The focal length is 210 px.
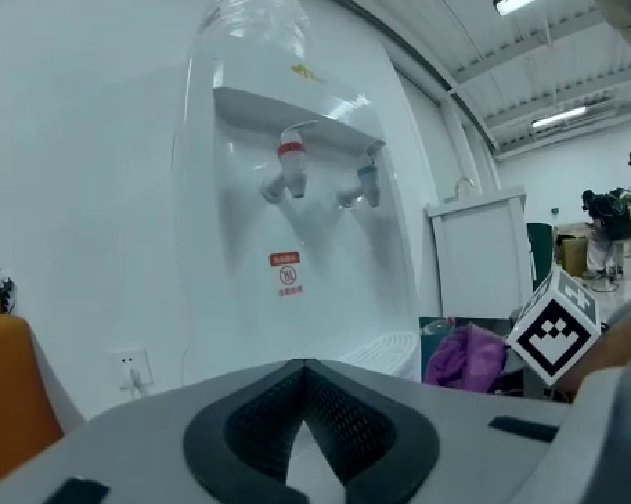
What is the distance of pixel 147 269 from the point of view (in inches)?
14.12

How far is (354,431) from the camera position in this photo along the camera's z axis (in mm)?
65

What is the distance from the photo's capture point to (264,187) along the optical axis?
0.653ft

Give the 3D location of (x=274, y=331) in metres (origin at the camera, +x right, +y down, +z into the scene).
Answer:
(-0.038, 0.076, 0.189)

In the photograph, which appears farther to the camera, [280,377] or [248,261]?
[248,261]

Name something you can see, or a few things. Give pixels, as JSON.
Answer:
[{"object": "water dispenser", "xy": [288, 216]}]

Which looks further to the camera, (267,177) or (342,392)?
(267,177)

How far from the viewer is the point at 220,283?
14.2cm

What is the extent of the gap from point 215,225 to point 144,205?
382mm

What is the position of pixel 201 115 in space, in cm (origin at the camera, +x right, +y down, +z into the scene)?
(-9.1, -11.2, 13.8)

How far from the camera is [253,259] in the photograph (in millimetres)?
185

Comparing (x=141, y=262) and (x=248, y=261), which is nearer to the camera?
(x=248, y=261)

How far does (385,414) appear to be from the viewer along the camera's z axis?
0.187 ft

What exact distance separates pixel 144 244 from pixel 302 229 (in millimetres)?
371

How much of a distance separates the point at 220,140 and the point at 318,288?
18.3 cm

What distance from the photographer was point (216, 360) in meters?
0.134

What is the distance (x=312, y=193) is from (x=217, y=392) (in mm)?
214

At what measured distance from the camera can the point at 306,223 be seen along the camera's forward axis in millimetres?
228
